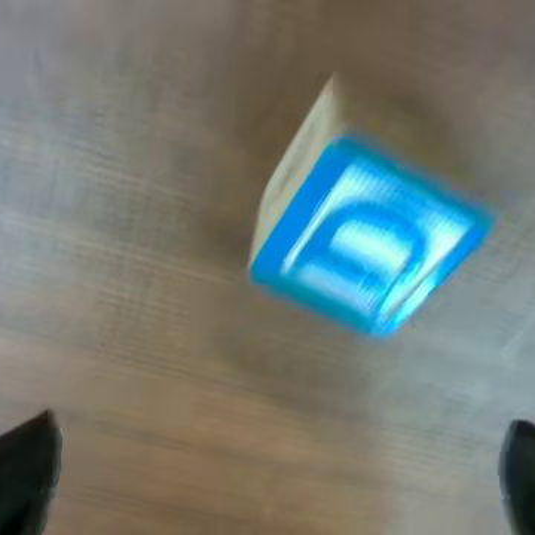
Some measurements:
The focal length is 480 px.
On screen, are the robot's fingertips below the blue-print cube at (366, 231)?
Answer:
Yes.
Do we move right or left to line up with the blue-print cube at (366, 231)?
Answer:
That's right.
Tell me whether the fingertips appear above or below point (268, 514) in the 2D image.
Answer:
In the 2D image, the fingertips are above point (268, 514).
